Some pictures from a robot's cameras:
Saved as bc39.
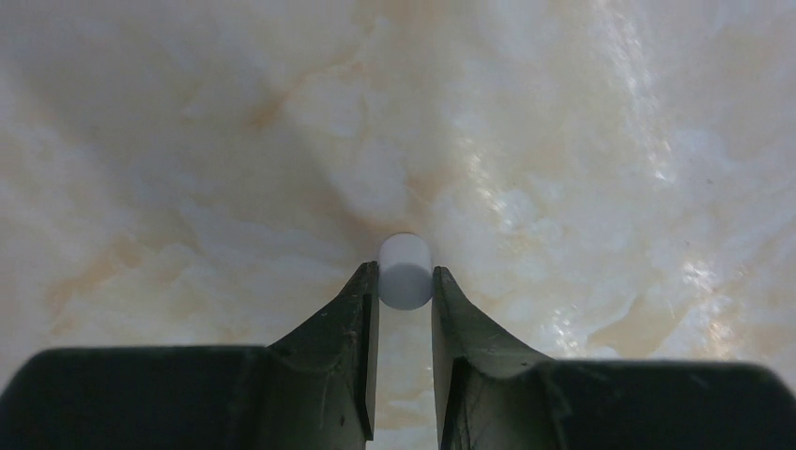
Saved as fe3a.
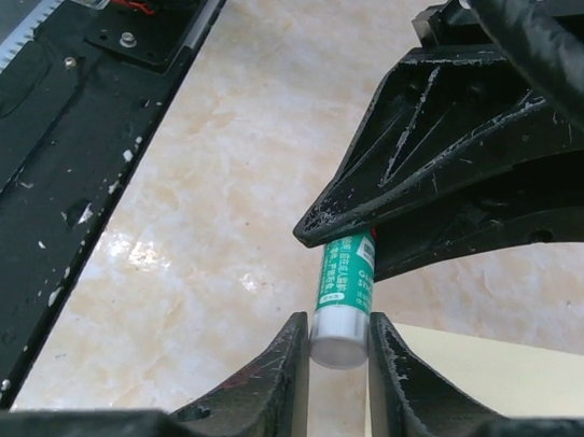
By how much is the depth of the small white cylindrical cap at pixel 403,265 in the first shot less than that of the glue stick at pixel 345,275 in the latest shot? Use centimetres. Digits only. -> 2.1
